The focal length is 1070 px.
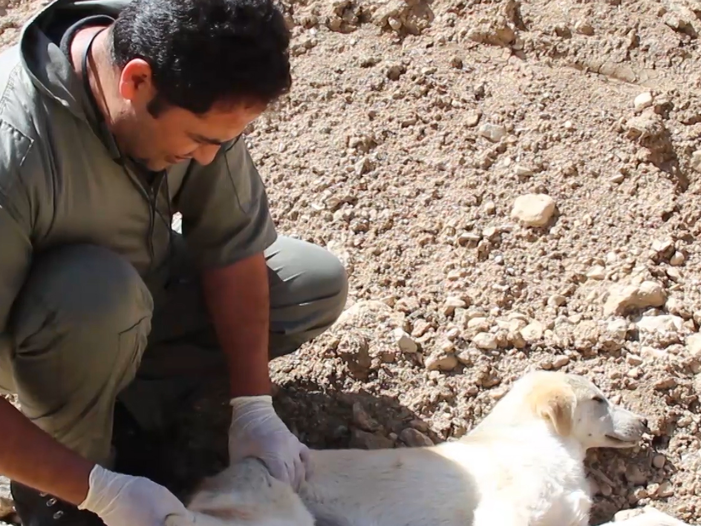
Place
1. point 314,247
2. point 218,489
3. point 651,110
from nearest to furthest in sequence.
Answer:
1. point 218,489
2. point 314,247
3. point 651,110

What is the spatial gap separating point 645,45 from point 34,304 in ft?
11.4

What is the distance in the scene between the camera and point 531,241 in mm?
4625

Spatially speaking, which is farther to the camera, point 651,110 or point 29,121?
point 651,110

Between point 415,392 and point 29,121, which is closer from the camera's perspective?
point 29,121

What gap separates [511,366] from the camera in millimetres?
4250

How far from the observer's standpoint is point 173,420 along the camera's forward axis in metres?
3.91

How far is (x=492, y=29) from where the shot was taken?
17.7 feet

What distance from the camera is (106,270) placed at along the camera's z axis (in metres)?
3.01

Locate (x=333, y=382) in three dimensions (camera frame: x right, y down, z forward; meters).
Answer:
(-0.07, 0.47, 4.16)

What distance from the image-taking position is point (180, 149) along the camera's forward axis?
281 cm

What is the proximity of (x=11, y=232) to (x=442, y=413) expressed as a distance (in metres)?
1.99

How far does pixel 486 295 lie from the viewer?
4405mm

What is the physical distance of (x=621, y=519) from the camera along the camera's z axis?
3.81 metres

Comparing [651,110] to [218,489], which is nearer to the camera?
[218,489]

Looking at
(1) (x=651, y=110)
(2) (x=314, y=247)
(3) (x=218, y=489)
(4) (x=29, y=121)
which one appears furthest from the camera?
(1) (x=651, y=110)

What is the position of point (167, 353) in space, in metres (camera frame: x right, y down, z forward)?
(-0.66, 0.33, 3.87)

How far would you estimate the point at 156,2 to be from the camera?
2.61 metres

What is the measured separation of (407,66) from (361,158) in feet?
2.08

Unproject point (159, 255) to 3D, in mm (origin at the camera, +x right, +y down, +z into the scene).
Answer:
(-625, -23, 3518)

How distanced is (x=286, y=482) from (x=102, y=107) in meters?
1.31

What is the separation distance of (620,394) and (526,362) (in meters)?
0.39

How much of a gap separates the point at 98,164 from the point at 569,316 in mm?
2171
